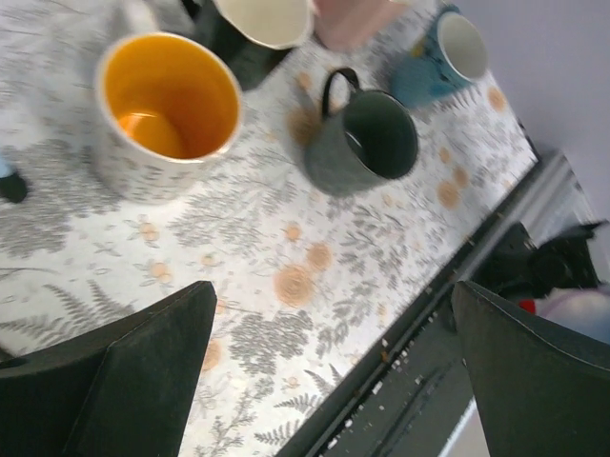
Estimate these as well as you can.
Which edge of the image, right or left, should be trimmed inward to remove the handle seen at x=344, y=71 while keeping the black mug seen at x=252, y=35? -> Right
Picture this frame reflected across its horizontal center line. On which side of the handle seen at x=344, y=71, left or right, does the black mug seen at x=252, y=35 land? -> Left
